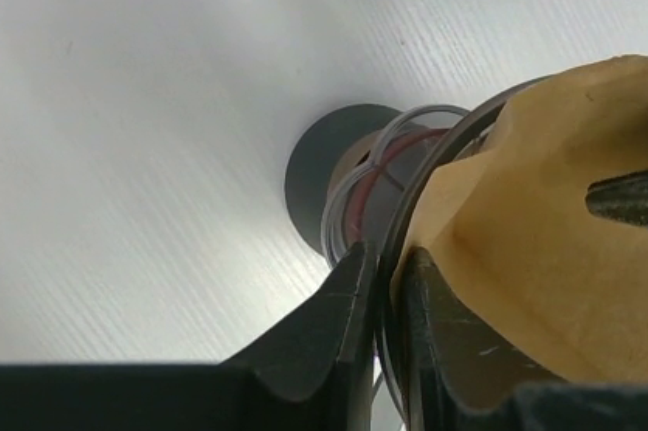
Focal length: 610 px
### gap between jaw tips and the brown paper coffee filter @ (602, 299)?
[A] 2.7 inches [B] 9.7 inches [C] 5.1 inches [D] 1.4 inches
[A] 2.7 inches

